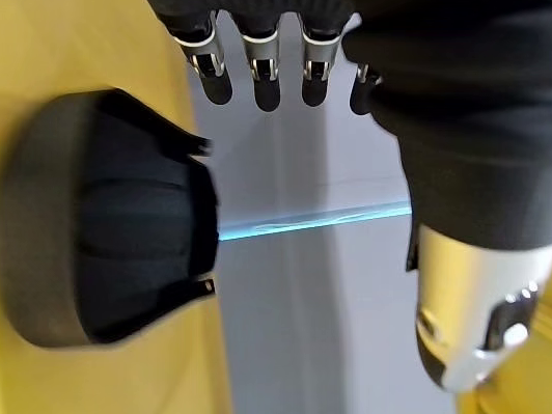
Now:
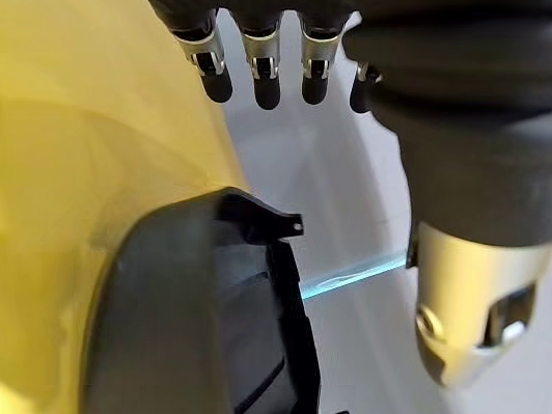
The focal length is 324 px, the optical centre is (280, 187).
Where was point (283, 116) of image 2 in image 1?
hidden
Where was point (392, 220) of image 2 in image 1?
[332, 184]
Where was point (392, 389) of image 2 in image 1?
[300, 322]
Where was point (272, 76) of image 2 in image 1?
on the gripper
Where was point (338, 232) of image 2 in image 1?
[283, 186]
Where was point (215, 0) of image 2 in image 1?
on the gripper
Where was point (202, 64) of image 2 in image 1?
on the gripper
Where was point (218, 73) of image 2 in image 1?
on the gripper
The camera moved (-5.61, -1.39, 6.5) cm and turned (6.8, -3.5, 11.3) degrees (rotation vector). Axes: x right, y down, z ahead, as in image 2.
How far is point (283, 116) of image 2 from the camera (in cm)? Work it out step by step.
Same point in image 1: hidden, so can't triangulate
Depth by eye ~ 63.4 cm
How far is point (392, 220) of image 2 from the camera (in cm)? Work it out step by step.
Same point in image 1: (332, 184)
Lens distortion: small
With the camera's turn undone = (332, 184) rotated by (-6.8, 3.5, -11.3) degrees = (355, 210)
Shift in x = 355 - 392 = -37 px
Pixels from centre = 355 - 280 = 75 px
Depth = (focal length * move right - pixels from centre * move ahead) / shift = (324 * (-5.61) - 75 * 6.5) / (-37) = (-1817.64 - 487.5) / (-37) = -2305.14 / (-37) = 62.3 cm
